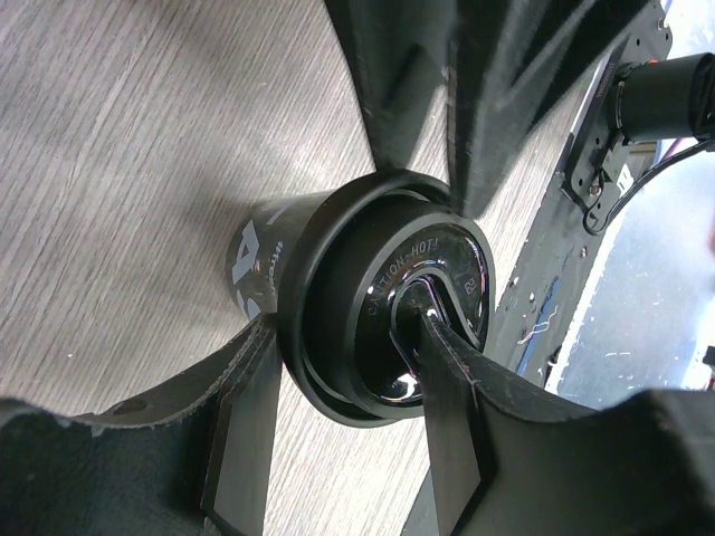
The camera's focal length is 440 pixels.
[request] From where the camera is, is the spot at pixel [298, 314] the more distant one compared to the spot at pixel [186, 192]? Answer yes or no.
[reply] no
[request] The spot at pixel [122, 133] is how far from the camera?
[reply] 0.175m
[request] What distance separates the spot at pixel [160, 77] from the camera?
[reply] 0.180m
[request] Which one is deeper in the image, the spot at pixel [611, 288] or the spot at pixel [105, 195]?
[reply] the spot at pixel [611, 288]
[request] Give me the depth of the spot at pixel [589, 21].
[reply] 0.115m
